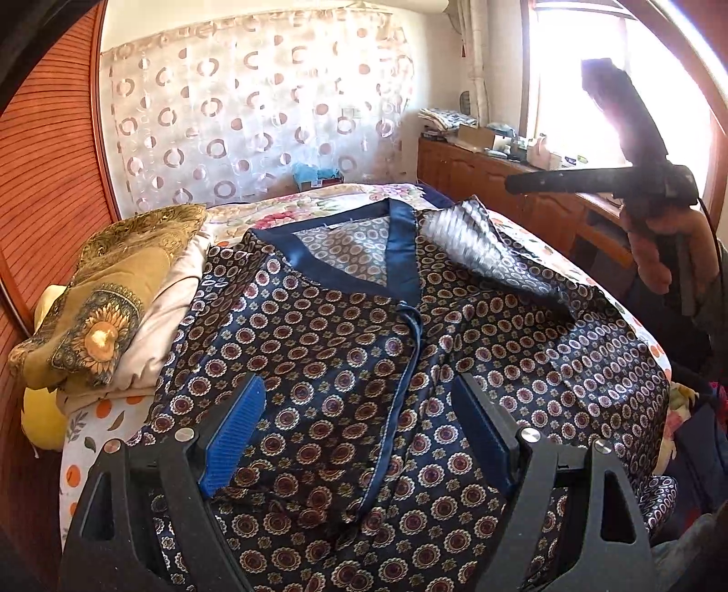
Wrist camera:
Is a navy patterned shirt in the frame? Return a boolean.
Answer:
true
